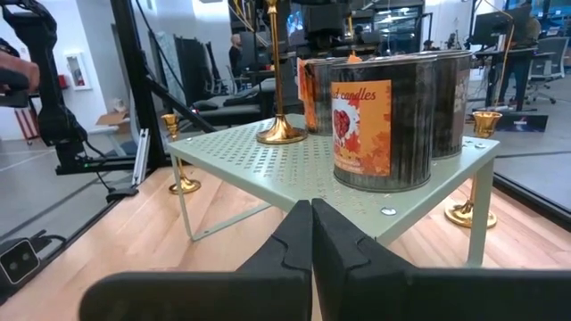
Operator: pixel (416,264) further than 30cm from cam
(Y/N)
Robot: Y
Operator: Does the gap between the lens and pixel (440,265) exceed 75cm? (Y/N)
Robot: N
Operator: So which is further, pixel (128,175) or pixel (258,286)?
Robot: pixel (128,175)
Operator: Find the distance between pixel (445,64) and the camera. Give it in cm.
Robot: 23.0cm
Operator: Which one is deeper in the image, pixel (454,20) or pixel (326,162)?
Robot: pixel (454,20)
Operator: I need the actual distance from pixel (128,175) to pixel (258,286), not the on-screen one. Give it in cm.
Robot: 82.0cm
